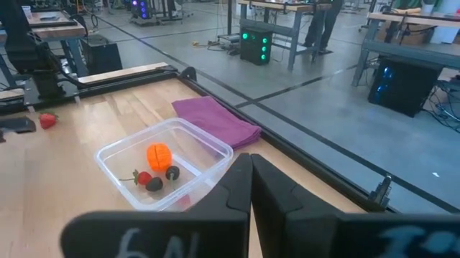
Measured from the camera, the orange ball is 16 in away.
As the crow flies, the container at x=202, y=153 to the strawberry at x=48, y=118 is 15 in.
